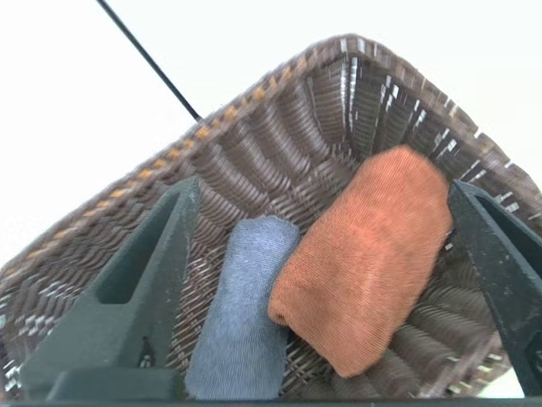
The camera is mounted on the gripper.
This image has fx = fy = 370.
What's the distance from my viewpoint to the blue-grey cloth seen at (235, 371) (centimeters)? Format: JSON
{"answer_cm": 22}
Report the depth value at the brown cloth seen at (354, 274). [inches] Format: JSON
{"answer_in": 8}
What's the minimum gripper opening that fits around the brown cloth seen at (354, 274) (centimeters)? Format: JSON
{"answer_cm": 7}
